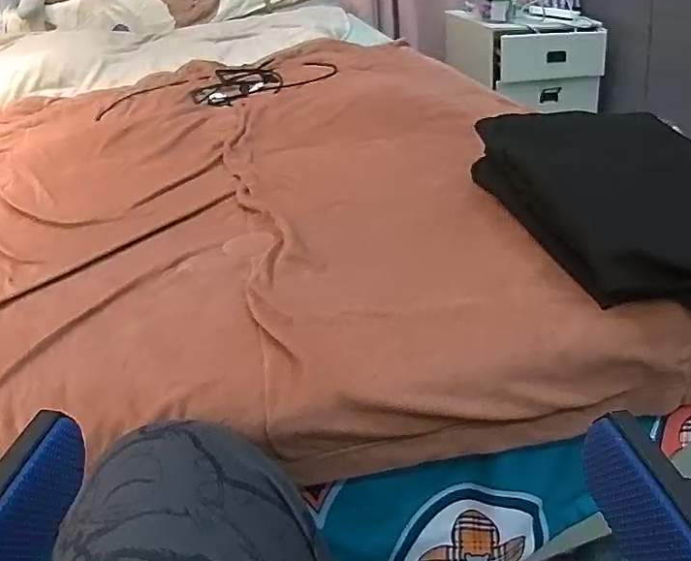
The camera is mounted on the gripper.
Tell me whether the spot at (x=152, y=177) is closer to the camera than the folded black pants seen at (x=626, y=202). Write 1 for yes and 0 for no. 0
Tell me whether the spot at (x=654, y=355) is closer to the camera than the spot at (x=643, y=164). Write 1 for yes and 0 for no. 1
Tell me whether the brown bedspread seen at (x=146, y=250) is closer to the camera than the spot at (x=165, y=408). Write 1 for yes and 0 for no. 0
